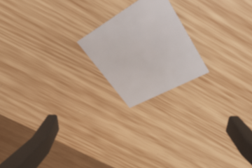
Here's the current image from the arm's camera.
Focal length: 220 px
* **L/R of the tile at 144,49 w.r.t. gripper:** Right
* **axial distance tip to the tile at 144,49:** 12.4 cm
